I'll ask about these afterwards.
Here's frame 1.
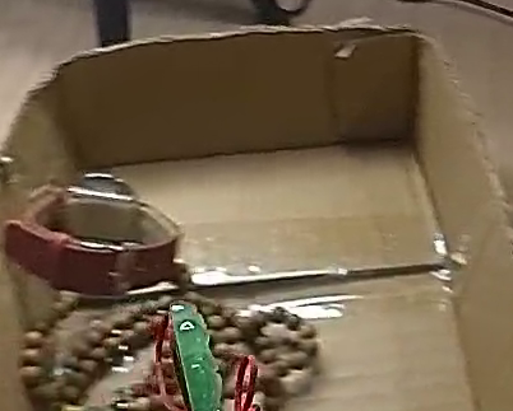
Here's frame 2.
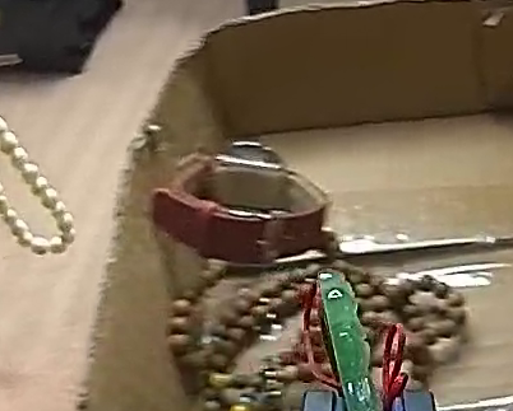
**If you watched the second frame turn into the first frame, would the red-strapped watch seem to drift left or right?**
left

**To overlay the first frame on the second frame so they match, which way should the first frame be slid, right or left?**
right

